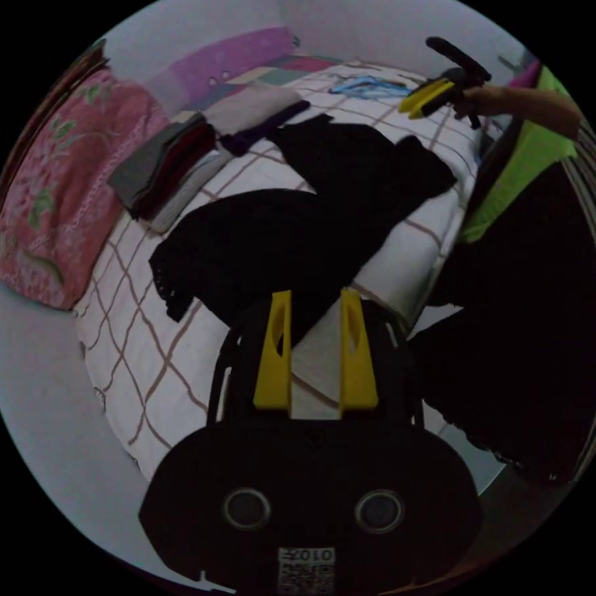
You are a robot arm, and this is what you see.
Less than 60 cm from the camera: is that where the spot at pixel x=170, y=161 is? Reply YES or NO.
YES
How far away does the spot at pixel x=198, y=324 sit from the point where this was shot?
36.4 cm
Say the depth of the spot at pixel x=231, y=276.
34.0 cm
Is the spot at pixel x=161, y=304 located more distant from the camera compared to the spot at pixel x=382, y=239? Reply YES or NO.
YES
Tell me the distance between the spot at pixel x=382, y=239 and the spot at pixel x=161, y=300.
53.7 cm
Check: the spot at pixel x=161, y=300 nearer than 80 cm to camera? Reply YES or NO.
YES
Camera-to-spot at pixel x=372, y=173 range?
36.0 cm
